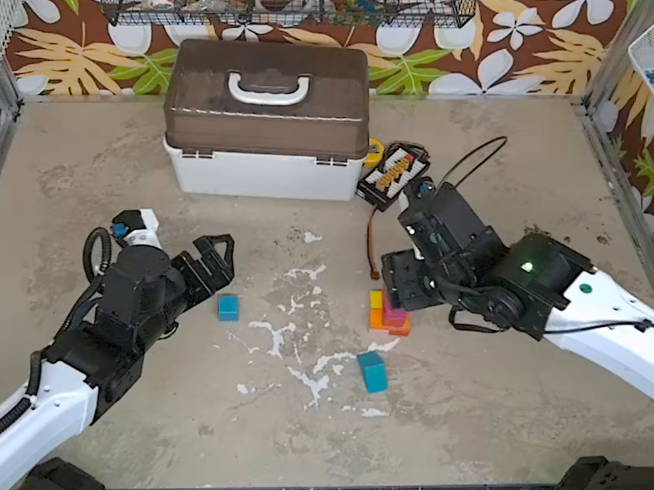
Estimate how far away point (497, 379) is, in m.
0.878
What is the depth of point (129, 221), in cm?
75.9
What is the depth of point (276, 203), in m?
1.071
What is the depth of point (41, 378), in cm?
56.9
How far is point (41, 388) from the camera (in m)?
0.549
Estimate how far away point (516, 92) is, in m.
1.261
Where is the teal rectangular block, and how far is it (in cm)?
(374, 370), 87.7 cm
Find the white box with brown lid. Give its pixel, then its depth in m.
(241, 118), 0.908 m
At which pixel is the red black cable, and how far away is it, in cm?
(373, 212), 105.0 cm
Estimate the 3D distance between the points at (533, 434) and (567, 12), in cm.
72.5
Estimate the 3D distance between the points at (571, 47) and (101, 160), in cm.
92.4
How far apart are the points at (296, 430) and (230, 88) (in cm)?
50.4
